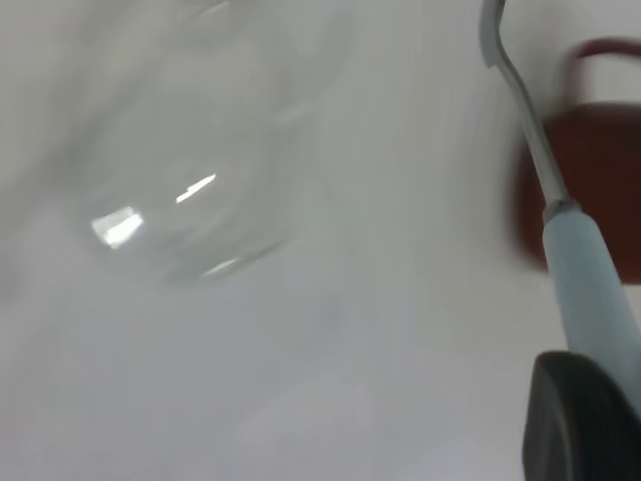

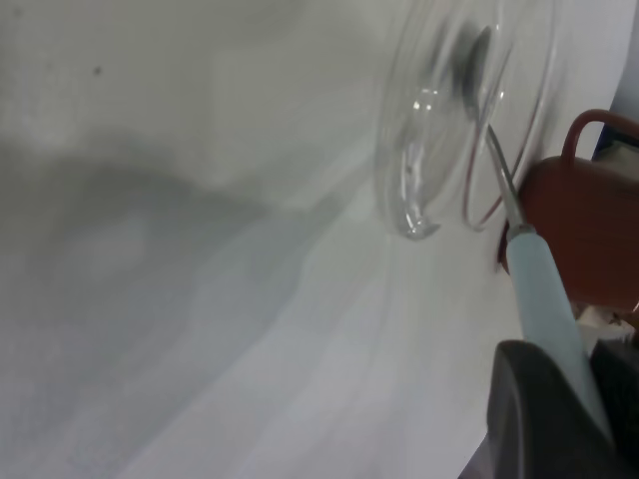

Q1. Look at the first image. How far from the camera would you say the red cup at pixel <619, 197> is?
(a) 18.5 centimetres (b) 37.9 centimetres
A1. (b) 37.9 centimetres

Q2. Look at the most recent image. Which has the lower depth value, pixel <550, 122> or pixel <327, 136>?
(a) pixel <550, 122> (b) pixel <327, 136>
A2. (b) pixel <327, 136>

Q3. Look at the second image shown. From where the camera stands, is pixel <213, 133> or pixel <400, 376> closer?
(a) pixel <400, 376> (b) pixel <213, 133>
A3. (b) pixel <213, 133>

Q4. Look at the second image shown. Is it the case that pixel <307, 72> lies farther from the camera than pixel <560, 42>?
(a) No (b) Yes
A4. (a) No

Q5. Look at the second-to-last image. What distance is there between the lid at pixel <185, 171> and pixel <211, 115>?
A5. 2.0 centimetres

